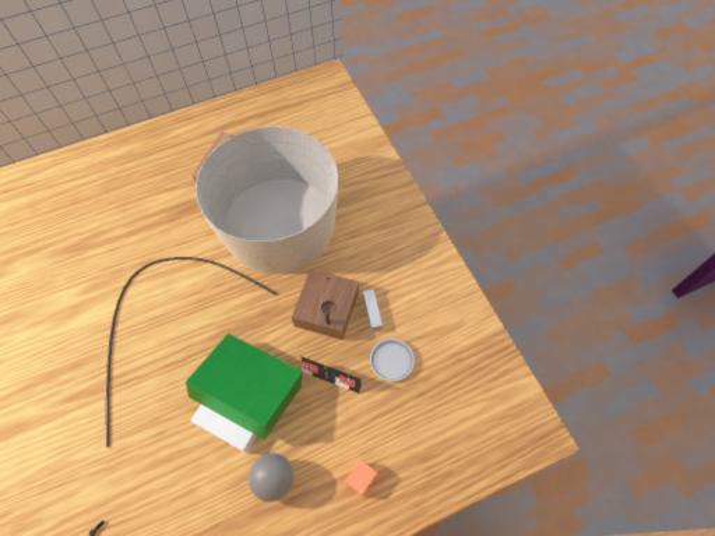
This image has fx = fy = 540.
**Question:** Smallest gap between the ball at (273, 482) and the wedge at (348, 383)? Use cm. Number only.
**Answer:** 14

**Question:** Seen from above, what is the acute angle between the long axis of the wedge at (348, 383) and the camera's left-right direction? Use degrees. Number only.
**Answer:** 21

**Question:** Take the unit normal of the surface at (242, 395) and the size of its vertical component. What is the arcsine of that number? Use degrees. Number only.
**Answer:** 72

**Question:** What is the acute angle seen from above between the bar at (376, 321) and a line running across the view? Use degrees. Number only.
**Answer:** 78

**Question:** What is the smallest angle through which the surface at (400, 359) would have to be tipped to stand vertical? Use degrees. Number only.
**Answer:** 89

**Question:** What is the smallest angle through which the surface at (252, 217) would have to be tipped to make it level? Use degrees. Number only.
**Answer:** 0

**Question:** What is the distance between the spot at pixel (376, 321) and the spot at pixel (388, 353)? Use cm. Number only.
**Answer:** 6

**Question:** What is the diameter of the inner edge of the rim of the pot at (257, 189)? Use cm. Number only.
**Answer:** 24

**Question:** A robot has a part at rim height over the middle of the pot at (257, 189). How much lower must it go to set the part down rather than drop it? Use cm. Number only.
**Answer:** 13

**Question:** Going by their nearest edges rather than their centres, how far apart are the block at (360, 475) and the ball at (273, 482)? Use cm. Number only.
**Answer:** 7

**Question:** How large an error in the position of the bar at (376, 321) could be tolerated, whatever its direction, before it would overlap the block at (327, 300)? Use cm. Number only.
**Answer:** 1

